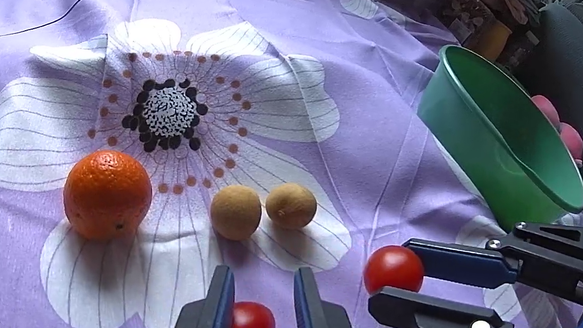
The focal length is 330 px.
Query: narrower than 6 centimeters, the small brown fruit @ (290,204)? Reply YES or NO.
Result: YES
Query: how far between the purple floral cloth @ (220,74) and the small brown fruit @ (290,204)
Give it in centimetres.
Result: 10.0
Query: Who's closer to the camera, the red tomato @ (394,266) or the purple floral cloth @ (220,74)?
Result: red tomato
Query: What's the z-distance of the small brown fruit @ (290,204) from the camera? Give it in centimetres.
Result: 16.5
